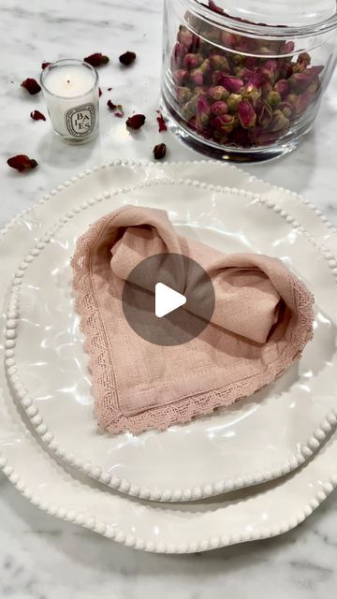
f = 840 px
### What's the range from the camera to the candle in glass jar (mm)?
720 millimetres

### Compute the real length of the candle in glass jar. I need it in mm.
73 millimetres

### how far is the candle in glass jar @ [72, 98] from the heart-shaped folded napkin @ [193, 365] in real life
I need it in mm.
266 millimetres

